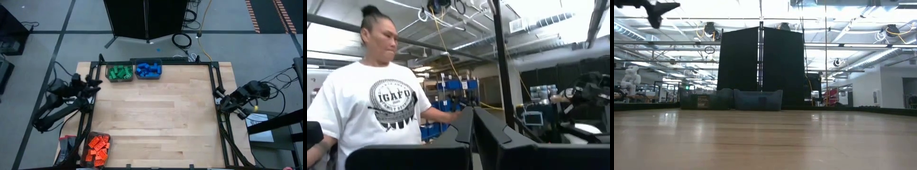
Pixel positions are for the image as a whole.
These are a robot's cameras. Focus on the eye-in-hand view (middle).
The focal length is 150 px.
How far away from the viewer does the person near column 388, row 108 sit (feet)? 2.1
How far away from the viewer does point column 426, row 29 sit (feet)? 11.9
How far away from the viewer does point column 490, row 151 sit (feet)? 0.2
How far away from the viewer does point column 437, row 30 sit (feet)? 12.3
